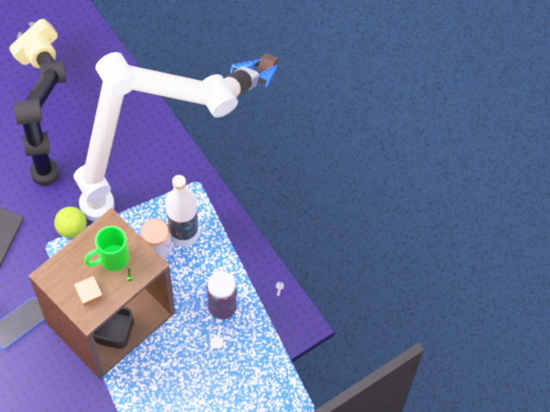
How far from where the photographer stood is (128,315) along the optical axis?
338.1 centimetres

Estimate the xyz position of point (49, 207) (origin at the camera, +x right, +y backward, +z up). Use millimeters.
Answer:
(-581, -3533, -3)

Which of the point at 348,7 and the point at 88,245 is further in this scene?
the point at 348,7

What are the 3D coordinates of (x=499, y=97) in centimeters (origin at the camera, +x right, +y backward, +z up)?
(77.9, -475.9, 37.7)

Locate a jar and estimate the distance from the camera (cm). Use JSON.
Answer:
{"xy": [222, 295], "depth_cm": 327.2}

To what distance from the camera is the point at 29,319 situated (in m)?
3.39

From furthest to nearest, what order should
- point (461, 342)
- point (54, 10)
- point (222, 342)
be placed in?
point (461, 342) → point (54, 10) → point (222, 342)

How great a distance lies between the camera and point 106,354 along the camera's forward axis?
3.35 meters

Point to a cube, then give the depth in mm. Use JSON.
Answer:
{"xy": [267, 62], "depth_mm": 3359}

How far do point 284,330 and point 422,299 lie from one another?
1124 mm

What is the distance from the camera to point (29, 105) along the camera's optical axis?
3274 millimetres

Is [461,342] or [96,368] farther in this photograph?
[461,342]

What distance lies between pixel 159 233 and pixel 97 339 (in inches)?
11.77

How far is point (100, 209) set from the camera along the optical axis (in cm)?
349.3

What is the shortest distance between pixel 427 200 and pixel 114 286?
1.73 m

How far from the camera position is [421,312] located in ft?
14.47

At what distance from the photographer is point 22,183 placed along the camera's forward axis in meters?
3.56

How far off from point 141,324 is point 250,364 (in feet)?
0.94

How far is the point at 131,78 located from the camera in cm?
301.7
